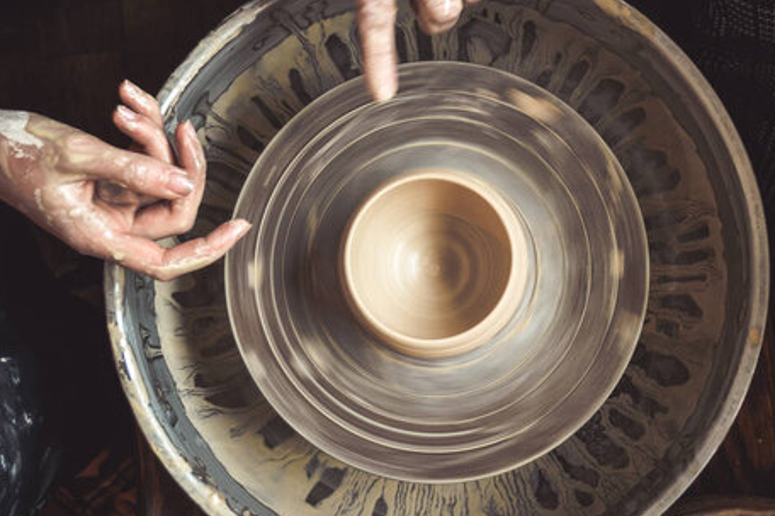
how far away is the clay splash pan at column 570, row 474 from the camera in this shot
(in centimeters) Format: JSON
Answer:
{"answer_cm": 76.8}
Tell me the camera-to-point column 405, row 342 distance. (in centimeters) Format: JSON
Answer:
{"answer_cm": 74.2}
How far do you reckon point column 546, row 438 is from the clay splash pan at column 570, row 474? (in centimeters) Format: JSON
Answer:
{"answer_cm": 3.8}
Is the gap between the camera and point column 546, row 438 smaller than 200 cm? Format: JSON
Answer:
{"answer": true}
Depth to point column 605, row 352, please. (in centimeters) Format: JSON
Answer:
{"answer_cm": 76.3}
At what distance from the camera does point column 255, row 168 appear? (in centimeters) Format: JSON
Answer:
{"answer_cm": 78.1}
